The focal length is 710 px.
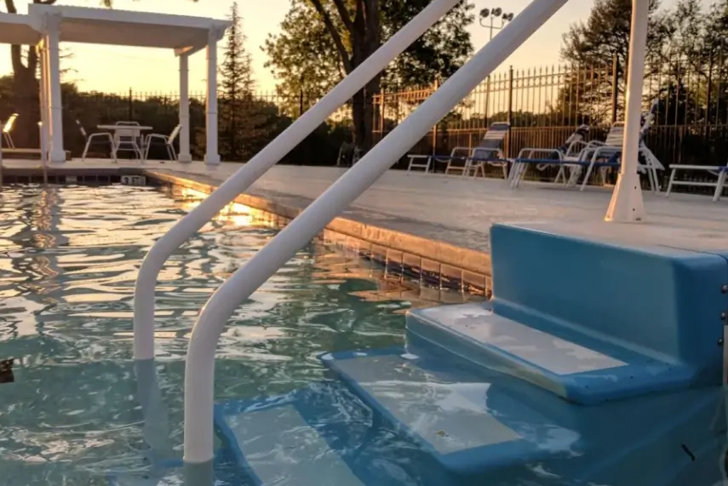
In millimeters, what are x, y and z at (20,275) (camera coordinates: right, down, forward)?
(-1805, 169, 3780)

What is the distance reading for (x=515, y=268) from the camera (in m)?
2.22

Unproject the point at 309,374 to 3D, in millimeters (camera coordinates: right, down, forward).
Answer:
(-176, 425, 2317)

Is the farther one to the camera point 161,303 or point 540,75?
point 540,75

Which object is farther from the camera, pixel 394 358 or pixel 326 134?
pixel 326 134

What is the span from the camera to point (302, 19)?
82.6 feet

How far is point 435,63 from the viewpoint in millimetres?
28649

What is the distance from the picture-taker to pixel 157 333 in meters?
2.72

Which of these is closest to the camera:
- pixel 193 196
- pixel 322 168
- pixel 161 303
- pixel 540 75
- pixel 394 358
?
pixel 394 358

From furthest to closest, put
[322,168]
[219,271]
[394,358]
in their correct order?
[322,168], [219,271], [394,358]

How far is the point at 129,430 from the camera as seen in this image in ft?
6.04

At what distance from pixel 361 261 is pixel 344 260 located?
0.51 feet

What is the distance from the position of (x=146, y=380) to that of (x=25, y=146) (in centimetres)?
1810

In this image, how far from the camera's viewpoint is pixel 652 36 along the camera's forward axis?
18.8 meters

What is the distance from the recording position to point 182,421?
188cm

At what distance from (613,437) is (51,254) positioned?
3.82 metres

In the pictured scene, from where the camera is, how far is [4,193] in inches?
336

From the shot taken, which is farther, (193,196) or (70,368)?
(193,196)

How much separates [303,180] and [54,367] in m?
7.27

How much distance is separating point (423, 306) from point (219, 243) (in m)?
2.22

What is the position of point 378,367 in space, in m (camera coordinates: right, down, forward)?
(0.04, 0.34, 1.96)

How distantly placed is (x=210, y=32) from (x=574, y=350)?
11.6 metres

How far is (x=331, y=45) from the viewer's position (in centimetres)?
2533
